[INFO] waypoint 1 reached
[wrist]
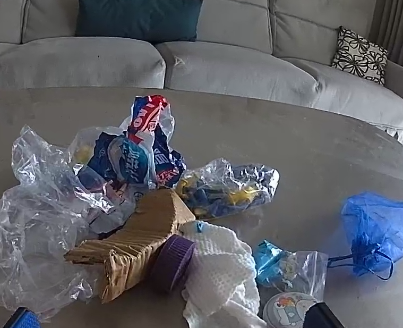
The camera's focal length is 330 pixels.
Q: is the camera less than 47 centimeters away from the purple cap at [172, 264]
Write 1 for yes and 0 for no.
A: 1
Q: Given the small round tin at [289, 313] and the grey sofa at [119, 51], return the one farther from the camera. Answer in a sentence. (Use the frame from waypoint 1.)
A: The grey sofa is further away.
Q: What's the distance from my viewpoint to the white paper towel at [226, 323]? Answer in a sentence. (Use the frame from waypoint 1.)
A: I'd say 22.2 centimeters.
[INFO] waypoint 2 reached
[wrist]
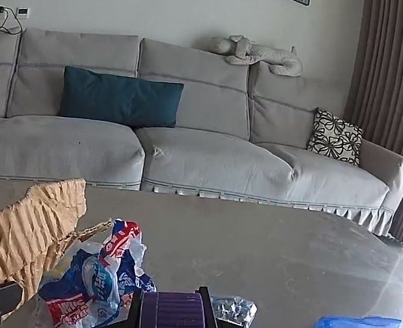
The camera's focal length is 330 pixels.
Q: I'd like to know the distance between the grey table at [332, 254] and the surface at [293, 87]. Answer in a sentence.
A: It comes to 176.6 centimeters.
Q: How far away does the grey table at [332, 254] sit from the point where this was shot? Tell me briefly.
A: Roughly 65.8 centimeters from the viewpoint.
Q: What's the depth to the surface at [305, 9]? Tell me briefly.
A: Approximately 236.1 centimeters.
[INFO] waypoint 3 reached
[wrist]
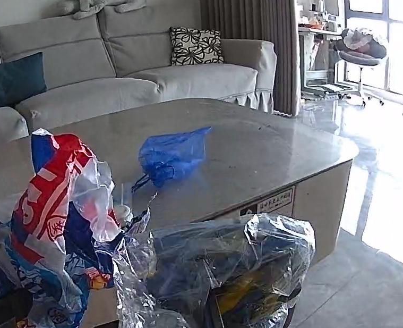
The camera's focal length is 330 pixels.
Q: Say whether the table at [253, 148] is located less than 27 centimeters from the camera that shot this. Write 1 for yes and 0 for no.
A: 0
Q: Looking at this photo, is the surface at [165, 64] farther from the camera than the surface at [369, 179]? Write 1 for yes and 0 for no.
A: 1
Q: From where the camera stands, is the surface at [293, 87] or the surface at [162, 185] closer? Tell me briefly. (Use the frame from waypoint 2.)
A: Closer: the surface at [162, 185]
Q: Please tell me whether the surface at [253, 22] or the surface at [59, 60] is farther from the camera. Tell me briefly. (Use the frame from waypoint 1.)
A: Probably the surface at [253, 22].
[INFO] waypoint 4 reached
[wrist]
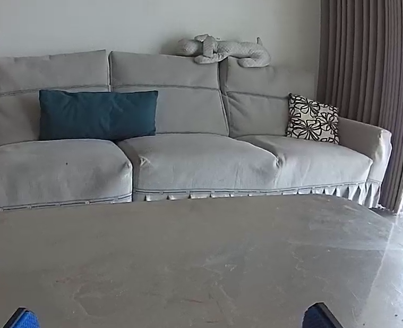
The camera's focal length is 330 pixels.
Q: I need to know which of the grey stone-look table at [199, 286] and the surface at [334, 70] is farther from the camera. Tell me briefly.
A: Looks like the surface at [334, 70].
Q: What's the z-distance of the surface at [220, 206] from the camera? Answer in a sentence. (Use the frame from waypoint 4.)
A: It's about 80.7 centimeters away.
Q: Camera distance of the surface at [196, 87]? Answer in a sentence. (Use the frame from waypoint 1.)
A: It's roughly 138.2 centimeters from the lens.
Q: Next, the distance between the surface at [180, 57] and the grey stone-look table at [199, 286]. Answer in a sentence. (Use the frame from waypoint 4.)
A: The distance is about 189.3 centimeters.
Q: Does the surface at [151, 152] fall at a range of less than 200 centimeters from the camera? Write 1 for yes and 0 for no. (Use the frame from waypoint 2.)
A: 1
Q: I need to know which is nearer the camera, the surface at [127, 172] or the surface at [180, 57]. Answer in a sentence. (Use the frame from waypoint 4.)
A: That would be the surface at [127, 172].
